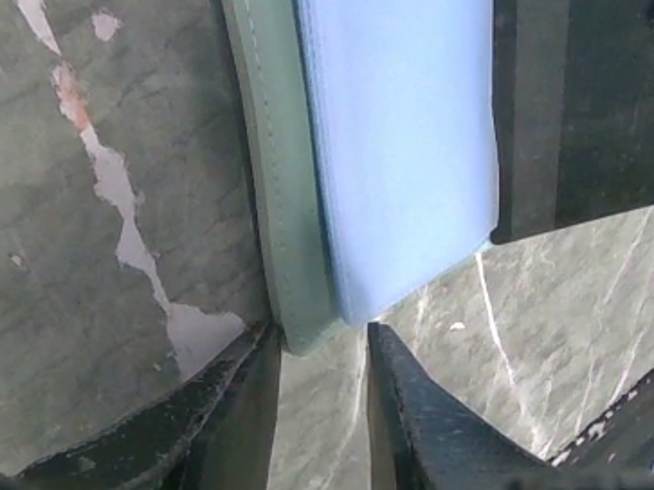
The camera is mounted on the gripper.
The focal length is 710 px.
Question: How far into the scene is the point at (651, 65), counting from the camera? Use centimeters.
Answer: 16.9 cm

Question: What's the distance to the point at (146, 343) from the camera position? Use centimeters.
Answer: 13.6 cm

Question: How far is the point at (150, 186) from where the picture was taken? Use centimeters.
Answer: 12.4 cm

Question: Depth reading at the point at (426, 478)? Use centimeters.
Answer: 7.0 cm

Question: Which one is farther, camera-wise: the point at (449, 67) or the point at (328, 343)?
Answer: the point at (328, 343)

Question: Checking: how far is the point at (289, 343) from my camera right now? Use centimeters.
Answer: 15.1 cm

